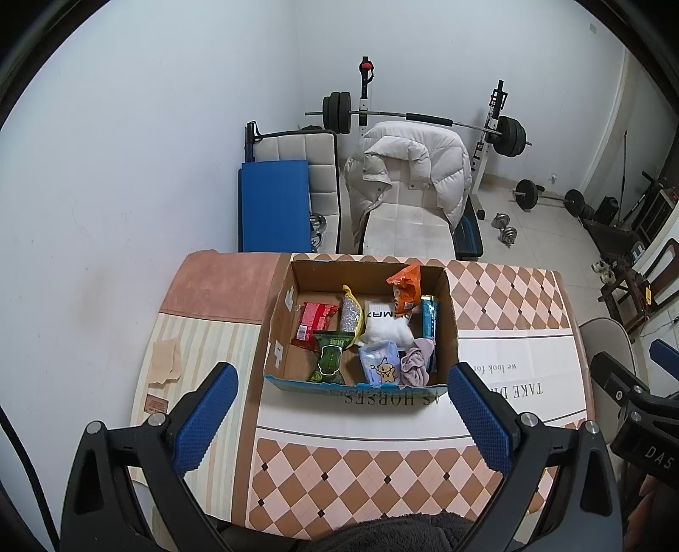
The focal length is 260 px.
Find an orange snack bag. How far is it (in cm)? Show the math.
Position in the image: (405, 287)
Edges: (402, 269), (412, 308)
Apparent size = √((412 − 402)² + (308 − 269)²) = 40 px
Actual size ≈ 8.4 cm
Distance = focal length × actual size ÷ apparent size = 260 × 8.4 ÷ 40 = 54.6 cm
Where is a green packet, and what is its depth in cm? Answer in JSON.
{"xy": [330, 354], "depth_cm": 49.7}
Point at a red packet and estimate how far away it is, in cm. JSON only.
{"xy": [313, 319], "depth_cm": 56.2}
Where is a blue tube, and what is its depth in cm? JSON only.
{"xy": [429, 316], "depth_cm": 53.3}
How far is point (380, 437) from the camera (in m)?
0.459
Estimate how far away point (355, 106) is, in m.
1.664
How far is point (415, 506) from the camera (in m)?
0.365
